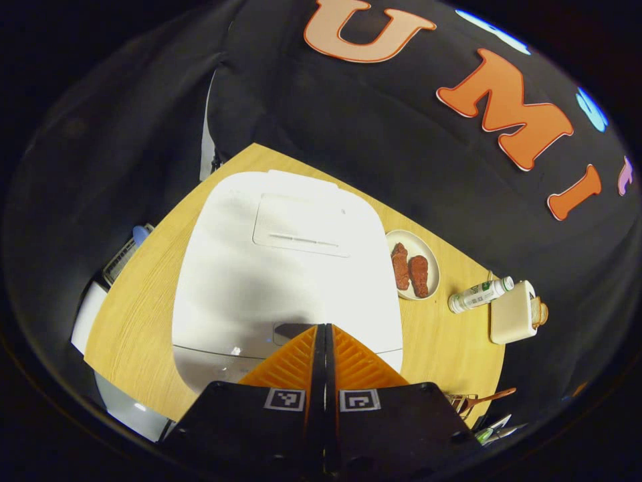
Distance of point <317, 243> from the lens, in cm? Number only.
23.7
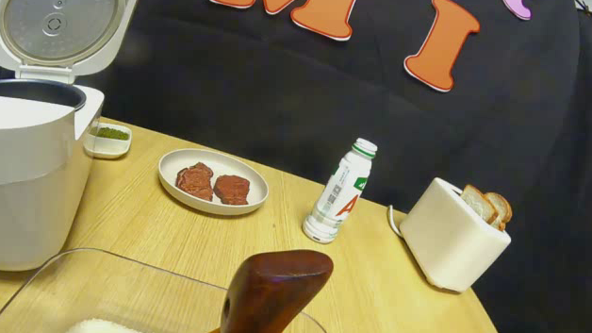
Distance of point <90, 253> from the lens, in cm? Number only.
27.1
